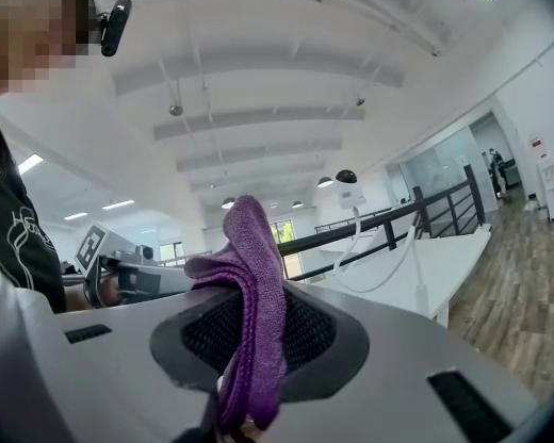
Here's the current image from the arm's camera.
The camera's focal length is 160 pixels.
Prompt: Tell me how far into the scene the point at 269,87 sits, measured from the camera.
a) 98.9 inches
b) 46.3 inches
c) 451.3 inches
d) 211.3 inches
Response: a

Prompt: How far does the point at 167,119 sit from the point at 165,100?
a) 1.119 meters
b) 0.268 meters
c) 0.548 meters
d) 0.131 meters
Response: c

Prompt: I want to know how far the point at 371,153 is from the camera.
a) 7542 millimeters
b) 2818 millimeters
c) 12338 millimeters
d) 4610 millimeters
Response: d

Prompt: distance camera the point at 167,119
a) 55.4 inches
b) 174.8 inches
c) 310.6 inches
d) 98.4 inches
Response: d

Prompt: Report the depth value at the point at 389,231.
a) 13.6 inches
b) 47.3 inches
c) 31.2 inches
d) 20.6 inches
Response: b

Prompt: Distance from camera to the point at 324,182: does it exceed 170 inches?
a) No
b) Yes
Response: b

